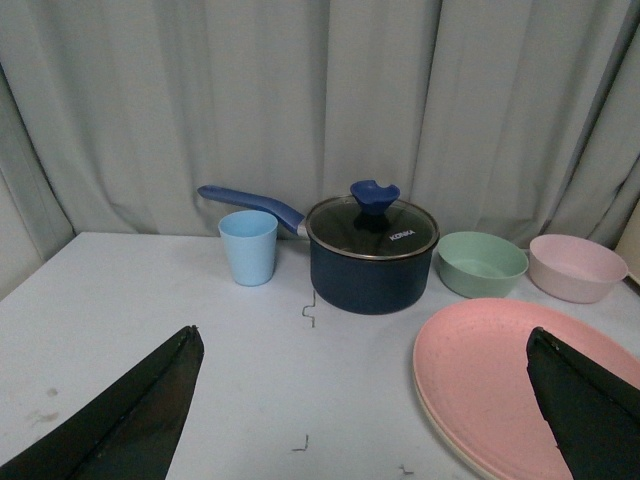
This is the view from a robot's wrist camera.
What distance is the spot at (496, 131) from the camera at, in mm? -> 518 mm.
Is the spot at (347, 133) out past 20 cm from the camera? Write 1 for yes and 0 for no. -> 1
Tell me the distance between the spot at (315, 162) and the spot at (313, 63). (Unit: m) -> ~0.129 m
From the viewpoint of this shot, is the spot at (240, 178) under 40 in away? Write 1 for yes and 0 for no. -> 1
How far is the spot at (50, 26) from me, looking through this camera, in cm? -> It's roughly 46.6 cm from the lens.
